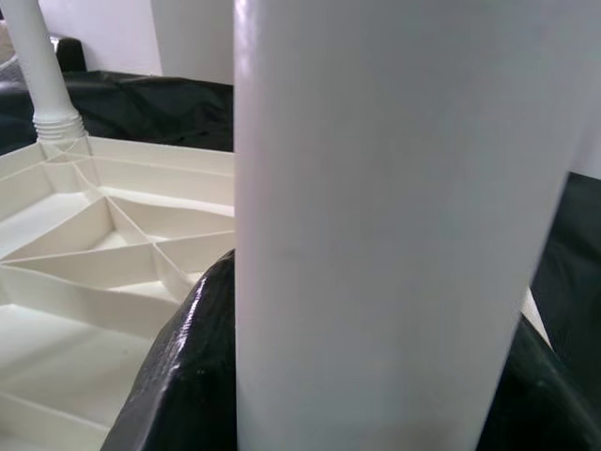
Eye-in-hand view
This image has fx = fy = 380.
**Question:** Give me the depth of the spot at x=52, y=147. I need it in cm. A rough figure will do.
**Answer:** 39 centimetres

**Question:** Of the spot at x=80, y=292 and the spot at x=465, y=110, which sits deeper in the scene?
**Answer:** The spot at x=80, y=292

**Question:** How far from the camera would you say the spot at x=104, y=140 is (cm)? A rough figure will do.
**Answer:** 42 centimetres

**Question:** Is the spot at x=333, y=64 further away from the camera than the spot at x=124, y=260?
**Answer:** No

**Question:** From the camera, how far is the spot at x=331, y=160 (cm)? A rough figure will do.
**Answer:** 5 centimetres

